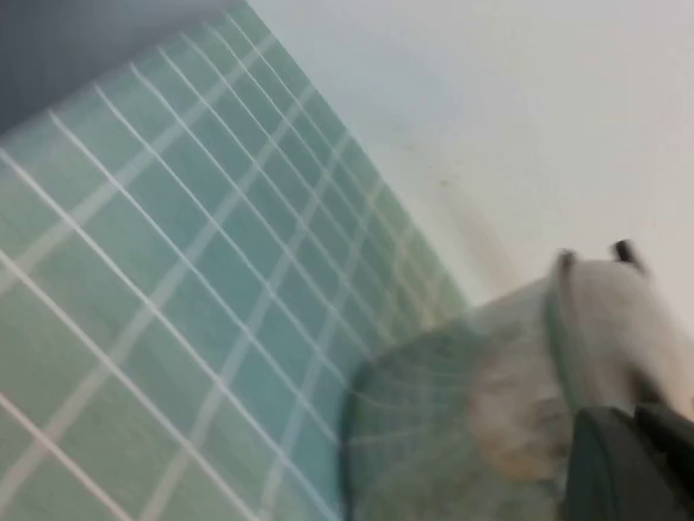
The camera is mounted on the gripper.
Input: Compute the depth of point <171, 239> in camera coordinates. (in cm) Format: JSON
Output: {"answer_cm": 34.1}
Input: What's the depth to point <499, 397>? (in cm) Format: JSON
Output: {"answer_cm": 34.7}
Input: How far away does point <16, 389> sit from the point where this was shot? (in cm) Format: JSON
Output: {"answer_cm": 23.3}
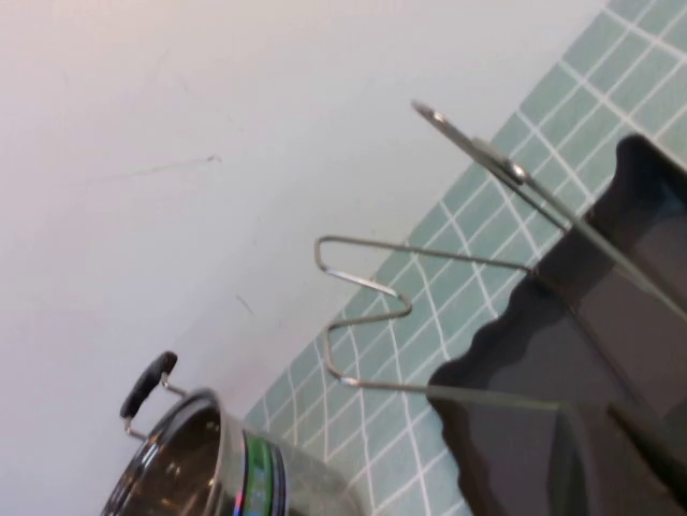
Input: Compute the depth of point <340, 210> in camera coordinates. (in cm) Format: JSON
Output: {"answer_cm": 62.9}
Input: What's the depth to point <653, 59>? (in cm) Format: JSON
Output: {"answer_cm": 45.3}
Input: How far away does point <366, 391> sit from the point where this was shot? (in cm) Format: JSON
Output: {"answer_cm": 56.7}
